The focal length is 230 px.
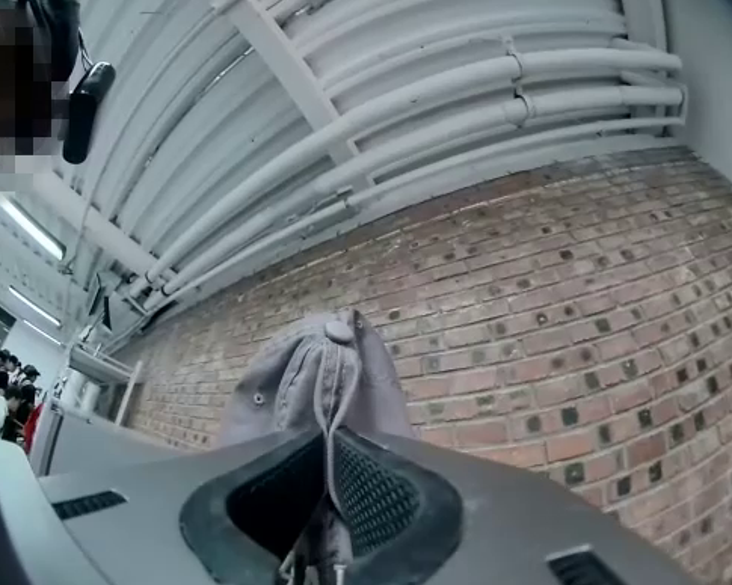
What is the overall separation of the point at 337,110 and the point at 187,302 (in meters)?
1.877

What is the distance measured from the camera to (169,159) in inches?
39.66

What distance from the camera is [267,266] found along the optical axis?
4.266ft

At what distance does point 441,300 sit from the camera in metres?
0.684

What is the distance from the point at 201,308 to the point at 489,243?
5.888ft

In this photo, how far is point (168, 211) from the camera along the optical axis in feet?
4.213

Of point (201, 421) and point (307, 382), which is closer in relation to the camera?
point (307, 382)

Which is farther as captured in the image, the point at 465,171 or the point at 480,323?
the point at 465,171

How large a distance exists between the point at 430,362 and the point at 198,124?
1.606 metres

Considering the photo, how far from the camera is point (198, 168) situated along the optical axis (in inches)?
43.43

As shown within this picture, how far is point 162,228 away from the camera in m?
1.381

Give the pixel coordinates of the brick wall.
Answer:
[566, 332]

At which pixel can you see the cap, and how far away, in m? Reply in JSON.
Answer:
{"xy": [320, 370], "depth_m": 0.109}

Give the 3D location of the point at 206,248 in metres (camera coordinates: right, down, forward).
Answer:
(-1.236, -0.375, 1.501)

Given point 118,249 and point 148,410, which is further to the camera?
point 118,249

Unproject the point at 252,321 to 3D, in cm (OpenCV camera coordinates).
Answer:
(-55.3, 14.2, 101.8)

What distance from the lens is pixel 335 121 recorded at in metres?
0.747

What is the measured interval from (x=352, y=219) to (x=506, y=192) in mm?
705

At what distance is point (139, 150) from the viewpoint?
2.942 feet
